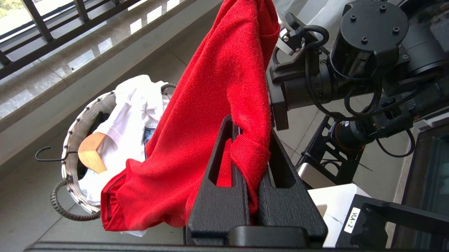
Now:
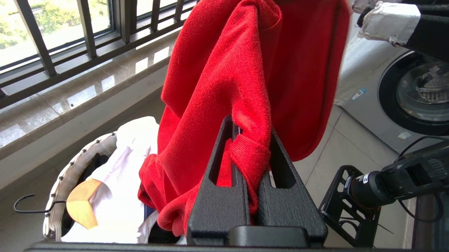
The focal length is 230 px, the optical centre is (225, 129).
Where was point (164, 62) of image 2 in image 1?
[156, 22]
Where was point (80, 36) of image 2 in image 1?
[70, 1]
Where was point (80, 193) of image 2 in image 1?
[88, 144]
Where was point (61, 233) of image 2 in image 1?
[78, 178]
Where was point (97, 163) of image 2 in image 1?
[101, 119]
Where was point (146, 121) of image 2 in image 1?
[141, 80]
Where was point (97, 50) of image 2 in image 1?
[89, 13]
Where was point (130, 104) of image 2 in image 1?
[129, 67]
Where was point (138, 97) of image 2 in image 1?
[135, 59]
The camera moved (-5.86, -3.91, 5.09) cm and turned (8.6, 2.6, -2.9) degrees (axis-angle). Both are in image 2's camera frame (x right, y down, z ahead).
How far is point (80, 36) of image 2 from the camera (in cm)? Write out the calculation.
Same point in image 1: (70, 1)
Lens distortion: small
Corrected for the turn = (70, 1) rotated by (-8.6, -2.6, 2.9) degrees = (72, 33)
Shift in x = 72 - 80 = -8 px, too small to triangulate
Estimated depth ≈ 74.1 cm
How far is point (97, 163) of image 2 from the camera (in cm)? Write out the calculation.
Same point in image 1: (101, 119)
Lens distortion: small
Corrected for the turn = (101, 119) rotated by (-8.6, -2.6, 2.9) degrees = (87, 147)
Shift in y = 147 - 163 = -16 px
Pixels from centre = 147 - 129 = 18 px
Depth = (focal length * move down - pixels from centre * move ahead) / shift = (230 * (-3.91) - 18 * 5.09) / (-16) = (-899.3 - 91.62) / (-16) = -990.92 / (-16) = 61.9 cm
